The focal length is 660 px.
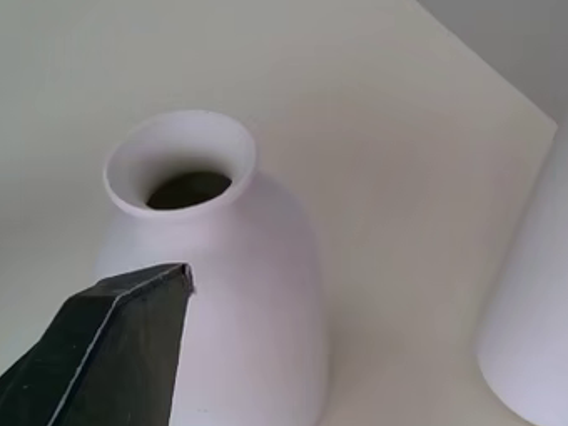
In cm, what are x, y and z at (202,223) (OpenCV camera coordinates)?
(-2.2, 0.3, 18.8)

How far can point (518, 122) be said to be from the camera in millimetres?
413

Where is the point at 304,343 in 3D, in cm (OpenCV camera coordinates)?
(0.7, 4.5, 22.9)

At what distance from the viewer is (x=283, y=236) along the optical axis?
8.02 inches

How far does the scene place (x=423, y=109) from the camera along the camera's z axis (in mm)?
429

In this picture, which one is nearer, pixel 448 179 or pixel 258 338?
pixel 258 338

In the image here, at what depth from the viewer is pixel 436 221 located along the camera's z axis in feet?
1.18

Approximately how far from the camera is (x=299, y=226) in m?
0.21

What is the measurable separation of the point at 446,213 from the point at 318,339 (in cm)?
15.1

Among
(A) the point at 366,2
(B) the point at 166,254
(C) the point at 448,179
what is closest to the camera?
(B) the point at 166,254

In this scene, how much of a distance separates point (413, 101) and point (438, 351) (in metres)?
0.19

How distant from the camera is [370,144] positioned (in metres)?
0.41

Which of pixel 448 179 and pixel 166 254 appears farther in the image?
pixel 448 179

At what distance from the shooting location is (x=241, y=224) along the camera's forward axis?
7.58 inches

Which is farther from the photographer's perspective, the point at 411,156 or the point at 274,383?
the point at 411,156

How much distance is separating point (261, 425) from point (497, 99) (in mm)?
285

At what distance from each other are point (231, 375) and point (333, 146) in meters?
0.22

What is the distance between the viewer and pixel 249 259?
0.19 metres

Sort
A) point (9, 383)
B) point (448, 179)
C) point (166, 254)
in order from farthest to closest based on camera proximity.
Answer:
point (448, 179)
point (166, 254)
point (9, 383)

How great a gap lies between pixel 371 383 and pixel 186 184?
13.4cm

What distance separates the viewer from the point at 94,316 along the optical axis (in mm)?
76

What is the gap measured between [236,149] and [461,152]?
0.733 feet

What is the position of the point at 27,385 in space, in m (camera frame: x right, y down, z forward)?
(-0.025, 0.017, 0.066)
